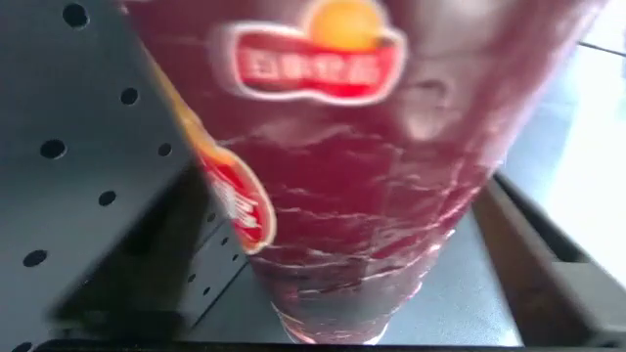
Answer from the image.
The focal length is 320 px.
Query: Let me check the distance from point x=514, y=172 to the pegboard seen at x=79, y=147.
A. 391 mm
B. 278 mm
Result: B
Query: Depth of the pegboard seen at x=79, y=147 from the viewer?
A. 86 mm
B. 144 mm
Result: A
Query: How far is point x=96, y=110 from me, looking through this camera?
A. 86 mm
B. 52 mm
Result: A
